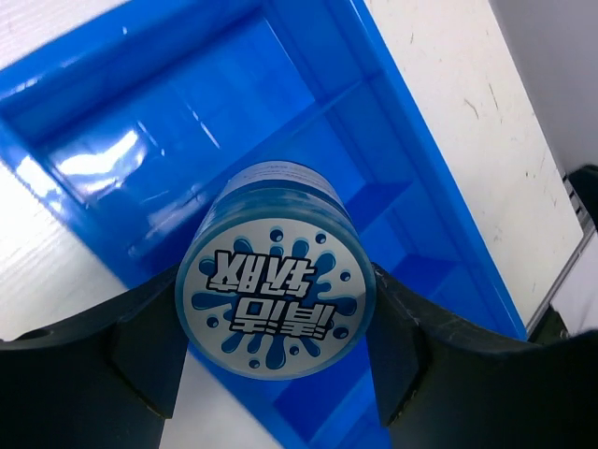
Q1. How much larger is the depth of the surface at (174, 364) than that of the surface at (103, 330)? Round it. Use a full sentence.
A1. Measured from the camera, the surface at (174, 364) sits behind the surface at (103, 330) by 4 cm.

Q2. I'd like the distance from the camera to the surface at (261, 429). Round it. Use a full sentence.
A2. In camera coordinates, the surface at (261, 429) has a depth of 29 cm.

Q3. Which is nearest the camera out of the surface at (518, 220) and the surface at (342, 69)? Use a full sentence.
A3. The surface at (518, 220) and the surface at (342, 69) differ in depth, and the closer of them is the surface at (342, 69).

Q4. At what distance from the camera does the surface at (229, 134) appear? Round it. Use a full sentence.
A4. The estimated depth of the surface at (229, 134) from the camera is 26 cm.

